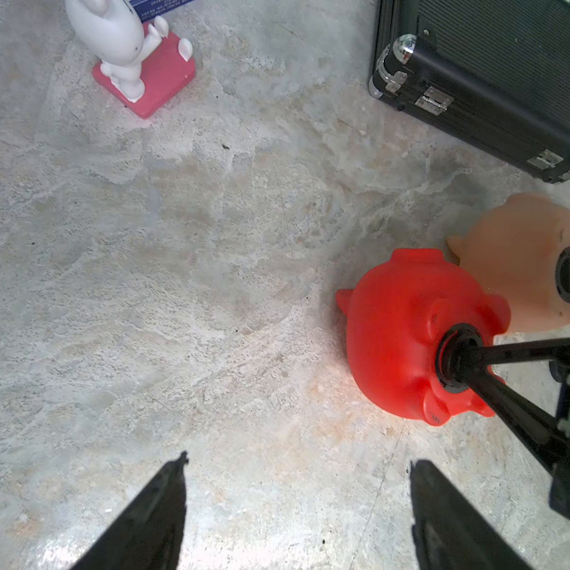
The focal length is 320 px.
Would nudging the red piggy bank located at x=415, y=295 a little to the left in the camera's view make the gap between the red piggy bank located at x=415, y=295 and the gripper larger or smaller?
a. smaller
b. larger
a
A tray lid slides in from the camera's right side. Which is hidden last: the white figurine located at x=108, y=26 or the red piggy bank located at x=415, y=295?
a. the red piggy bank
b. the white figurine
b
